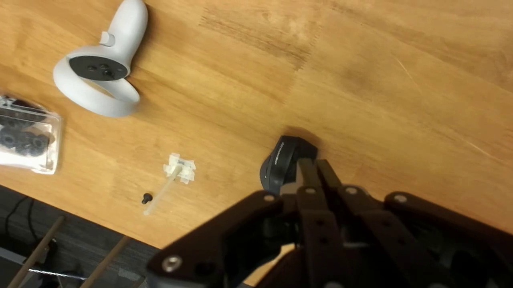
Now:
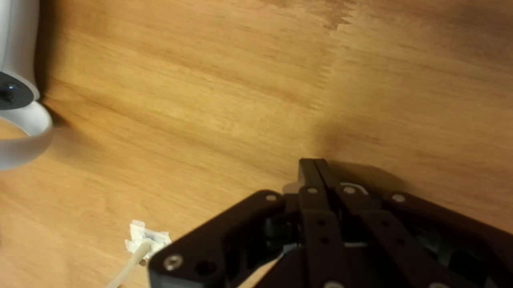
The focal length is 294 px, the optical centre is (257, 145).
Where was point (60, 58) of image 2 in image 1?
[146, 56]
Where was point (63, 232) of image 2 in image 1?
[118, 159]
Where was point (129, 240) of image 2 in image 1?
[166, 164]
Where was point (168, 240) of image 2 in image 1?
[193, 164]
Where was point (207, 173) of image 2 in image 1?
[224, 129]
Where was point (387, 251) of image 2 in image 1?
on the gripper
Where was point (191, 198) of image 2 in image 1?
[212, 141]
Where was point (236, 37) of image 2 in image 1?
[251, 65]
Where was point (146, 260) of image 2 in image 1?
[175, 176]
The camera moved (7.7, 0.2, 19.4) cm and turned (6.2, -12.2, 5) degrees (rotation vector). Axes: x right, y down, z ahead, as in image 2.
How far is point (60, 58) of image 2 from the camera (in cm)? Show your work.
Same point in image 1: (146, 56)
Lens distortion: small
Without the rotation = (146, 56) rotated by (-6.2, 12.2, -5) degrees = (210, 100)
Shift in x = 210 - 60 = 150 px
Pixels from centre = 210 - 257 = -47 px
Depth = (focal length * move right - pixels from centre * move ahead) / shift = (294 * 7.7 - (-47) * 19.4) / 150 = (2263.8 - (-911.8)) / 150 = 3175.6 / 150 = 21.2 cm
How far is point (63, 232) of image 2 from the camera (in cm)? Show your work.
Same point in image 1: (118, 159)
Lens distortion: small
Without the rotation = (118, 159) rotated by (-6.2, 12.2, -5) degrees = (190, 198)
Shift in x = 190 - 63 = 127 px
Pixels from centre = 190 - 257 = -67 px
Depth = (focal length * move right - pixels from centre * move ahead) / shift = (294 * 7.7 - (-67) * 19.4) / 127 = (2263.8 - (-1299.8)) / 127 = 3563.6 / 127 = 28.1 cm
